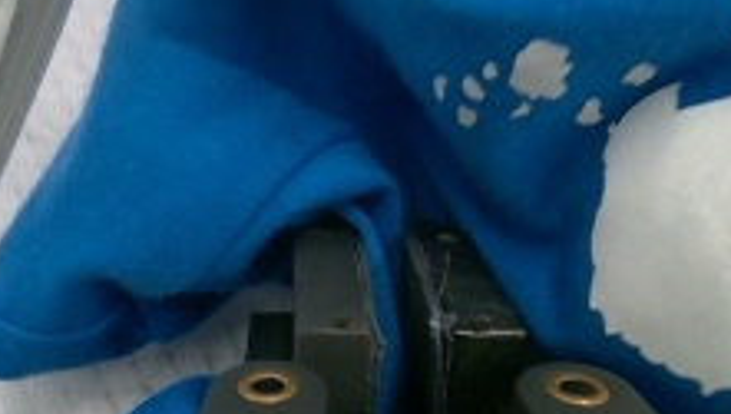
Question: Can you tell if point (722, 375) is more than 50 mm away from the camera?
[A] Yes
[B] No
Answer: A

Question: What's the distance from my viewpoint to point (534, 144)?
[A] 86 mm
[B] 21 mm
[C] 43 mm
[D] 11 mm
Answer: A

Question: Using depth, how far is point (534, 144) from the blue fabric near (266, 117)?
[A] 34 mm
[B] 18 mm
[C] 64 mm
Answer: A

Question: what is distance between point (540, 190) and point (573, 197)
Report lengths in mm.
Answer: 4 mm

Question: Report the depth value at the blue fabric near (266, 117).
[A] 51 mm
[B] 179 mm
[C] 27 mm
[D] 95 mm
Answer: D

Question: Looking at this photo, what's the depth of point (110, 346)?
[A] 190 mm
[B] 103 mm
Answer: B

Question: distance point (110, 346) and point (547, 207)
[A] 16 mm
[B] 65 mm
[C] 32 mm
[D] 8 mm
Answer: B

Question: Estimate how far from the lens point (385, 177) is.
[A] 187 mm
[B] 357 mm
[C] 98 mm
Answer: C

